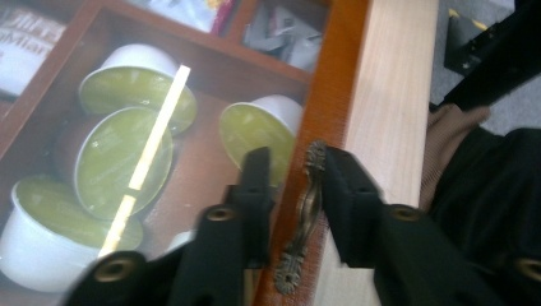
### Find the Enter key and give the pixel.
Enter key not found

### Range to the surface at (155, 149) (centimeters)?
13.0 centimetres

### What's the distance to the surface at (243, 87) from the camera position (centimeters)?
14.6 centimetres

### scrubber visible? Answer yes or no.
no

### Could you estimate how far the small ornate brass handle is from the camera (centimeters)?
9.5 centimetres

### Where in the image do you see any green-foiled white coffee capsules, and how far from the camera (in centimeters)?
(123, 158), 12.2 centimetres

